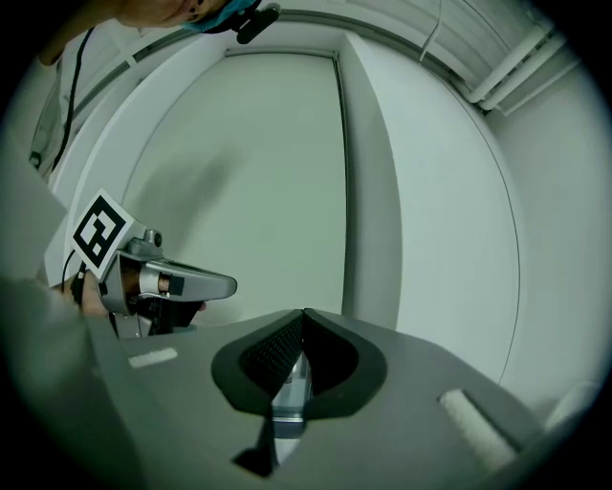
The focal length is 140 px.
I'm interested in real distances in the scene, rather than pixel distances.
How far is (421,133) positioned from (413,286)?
1.053ft

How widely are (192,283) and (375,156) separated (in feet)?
1.218

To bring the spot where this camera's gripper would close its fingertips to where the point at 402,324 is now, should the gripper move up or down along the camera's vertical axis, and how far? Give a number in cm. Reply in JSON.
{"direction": "down", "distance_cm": 6.3}

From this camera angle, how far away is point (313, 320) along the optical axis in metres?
0.090

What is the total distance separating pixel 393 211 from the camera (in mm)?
208

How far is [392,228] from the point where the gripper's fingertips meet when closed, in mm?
191

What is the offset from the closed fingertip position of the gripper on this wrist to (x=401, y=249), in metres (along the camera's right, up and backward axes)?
(0.140, 0.043, -0.077)

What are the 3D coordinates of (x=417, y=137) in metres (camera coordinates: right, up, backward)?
(0.229, 0.218, -0.218)

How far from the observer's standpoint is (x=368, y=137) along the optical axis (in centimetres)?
29.2

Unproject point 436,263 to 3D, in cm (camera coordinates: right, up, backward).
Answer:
(20.3, -3.4, -18.2)

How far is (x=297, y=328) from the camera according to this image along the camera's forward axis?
9.6 cm

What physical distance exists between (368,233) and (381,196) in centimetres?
8.1

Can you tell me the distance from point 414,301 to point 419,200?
0.508ft

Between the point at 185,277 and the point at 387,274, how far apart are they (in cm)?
26.1

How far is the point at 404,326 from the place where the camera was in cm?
16.4

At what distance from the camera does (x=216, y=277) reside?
0.451ft

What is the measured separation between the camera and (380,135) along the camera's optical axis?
24.1 cm

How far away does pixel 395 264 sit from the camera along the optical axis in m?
0.194

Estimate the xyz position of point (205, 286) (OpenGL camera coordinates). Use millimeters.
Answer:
(-103, -45, -126)

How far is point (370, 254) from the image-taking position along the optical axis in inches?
10.79

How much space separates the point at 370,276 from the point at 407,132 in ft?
0.992
